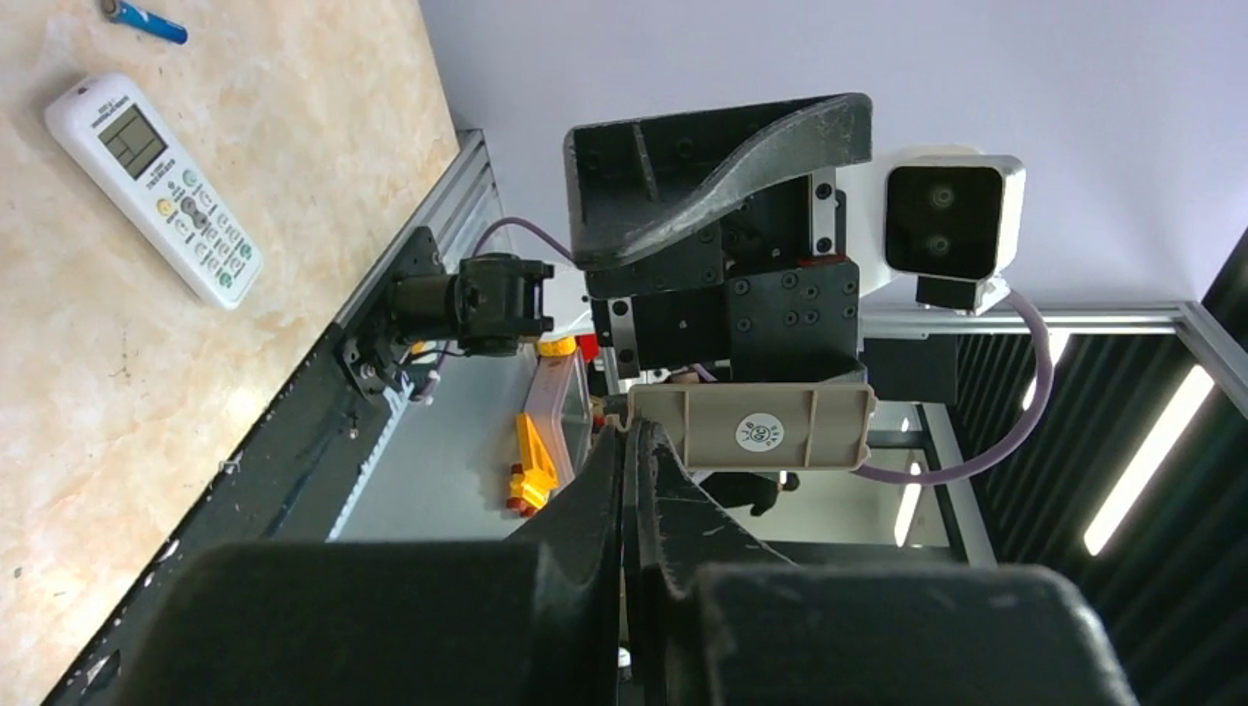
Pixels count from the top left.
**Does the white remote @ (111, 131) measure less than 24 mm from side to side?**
no

